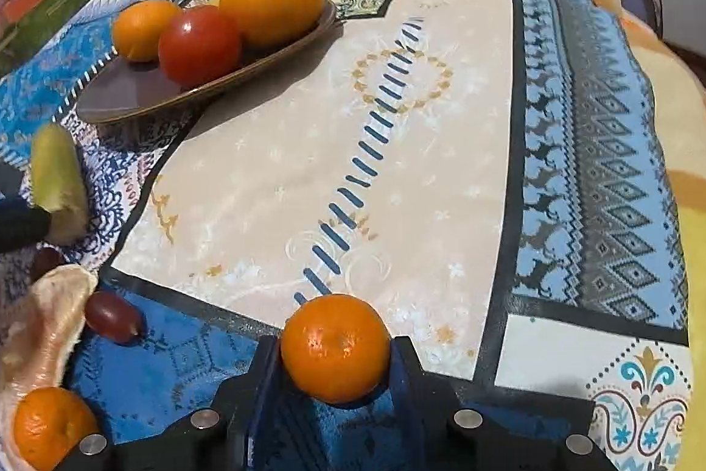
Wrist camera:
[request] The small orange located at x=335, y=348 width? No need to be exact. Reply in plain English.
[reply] About 3 cm.
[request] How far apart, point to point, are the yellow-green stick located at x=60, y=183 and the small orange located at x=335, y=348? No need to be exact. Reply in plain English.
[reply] Around 17 cm.
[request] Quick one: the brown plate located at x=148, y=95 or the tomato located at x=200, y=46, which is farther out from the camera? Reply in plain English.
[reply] The brown plate.
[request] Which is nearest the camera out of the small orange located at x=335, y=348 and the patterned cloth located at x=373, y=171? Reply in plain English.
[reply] It's the small orange.
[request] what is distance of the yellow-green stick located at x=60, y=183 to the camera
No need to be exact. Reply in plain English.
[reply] Roughly 16 cm.
